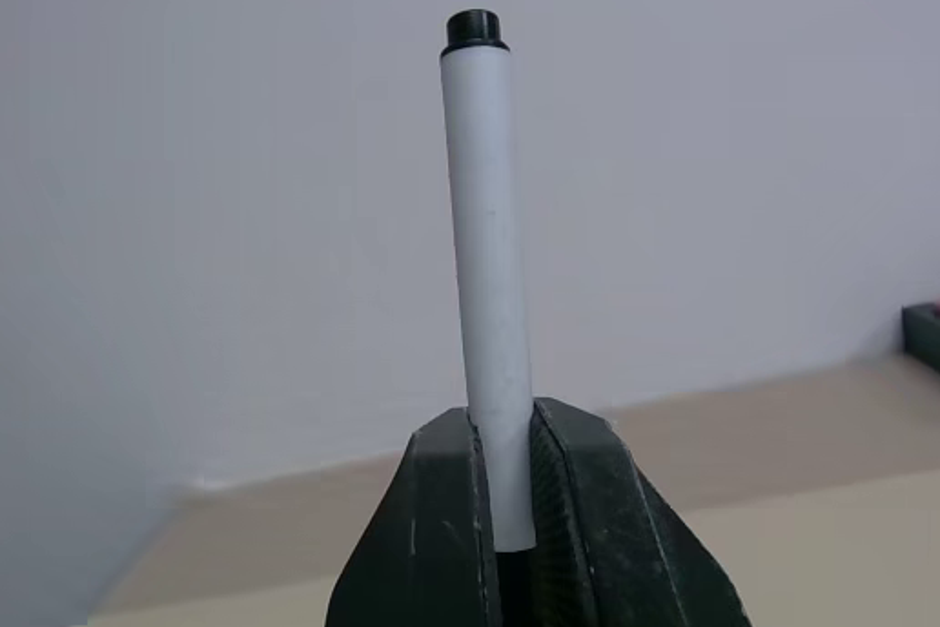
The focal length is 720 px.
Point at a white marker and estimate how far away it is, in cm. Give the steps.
Pixel: (476, 61)
Edges: (471, 12), (507, 550)
Size in the image = sqrt((507 - 471)^2 + (550 - 12)^2) = 539 px
Actual size: about 7.1 cm
Depth = focal length * actual size / size in the image = 720 * 7.1 / 539 = 9.5 cm
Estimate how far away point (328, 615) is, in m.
0.063
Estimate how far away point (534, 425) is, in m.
0.090
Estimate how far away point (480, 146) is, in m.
0.092
